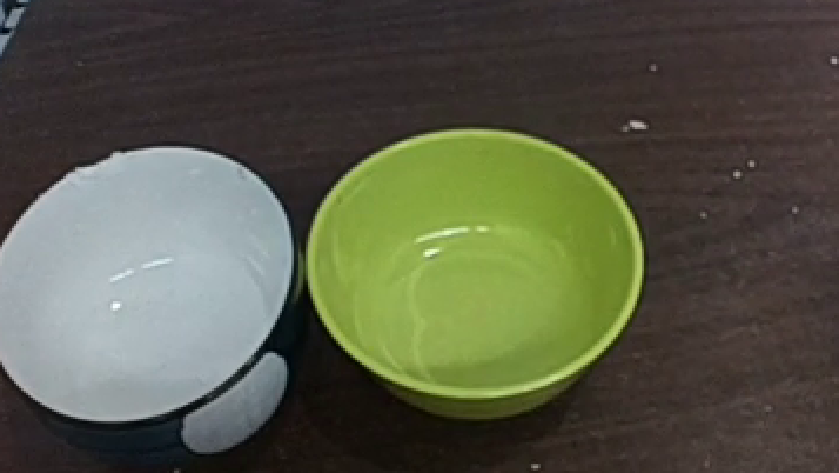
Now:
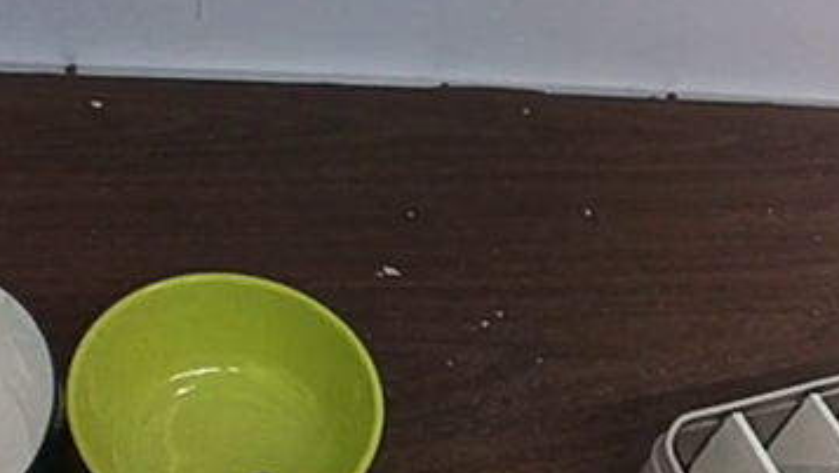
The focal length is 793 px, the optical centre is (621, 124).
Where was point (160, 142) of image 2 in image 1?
[389, 16]
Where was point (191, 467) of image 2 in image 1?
[437, 330]
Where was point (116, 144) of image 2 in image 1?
[342, 23]
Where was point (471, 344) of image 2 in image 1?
[724, 195]
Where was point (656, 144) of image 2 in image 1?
out of view
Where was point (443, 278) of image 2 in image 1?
[691, 130]
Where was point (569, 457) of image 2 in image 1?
[828, 310]
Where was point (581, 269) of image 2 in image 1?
[832, 117]
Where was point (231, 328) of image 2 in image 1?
[477, 185]
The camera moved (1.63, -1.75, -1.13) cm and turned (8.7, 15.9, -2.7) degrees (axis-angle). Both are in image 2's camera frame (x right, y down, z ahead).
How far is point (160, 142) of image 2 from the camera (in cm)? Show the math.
Match in image 1: (389, 16)
Lens distortion: too large to triangulate
Depth by eye ≈ 39.8 cm
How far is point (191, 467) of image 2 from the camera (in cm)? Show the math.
Match in image 1: (437, 330)
Lens distortion: too large to triangulate
Depth by eye ≈ 24.7 cm
